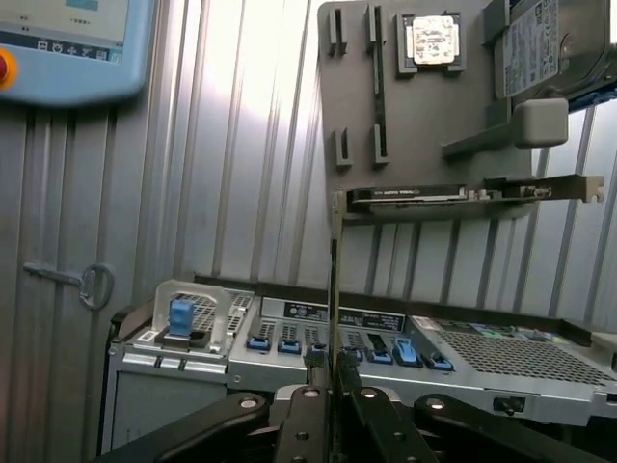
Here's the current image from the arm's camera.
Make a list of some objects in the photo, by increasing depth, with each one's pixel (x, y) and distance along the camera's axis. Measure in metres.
blue tablet controller: [60, 53], 0.333 m
gray plastic holder board: [385, 125], 0.350 m
metal door latch: [95, 285], 0.386 m

